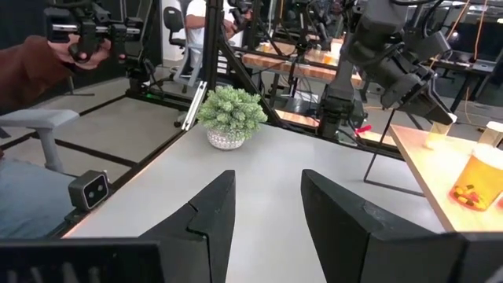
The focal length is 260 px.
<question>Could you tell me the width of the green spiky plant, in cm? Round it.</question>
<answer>15</answer>
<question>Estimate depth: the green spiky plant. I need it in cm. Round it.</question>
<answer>56</answer>
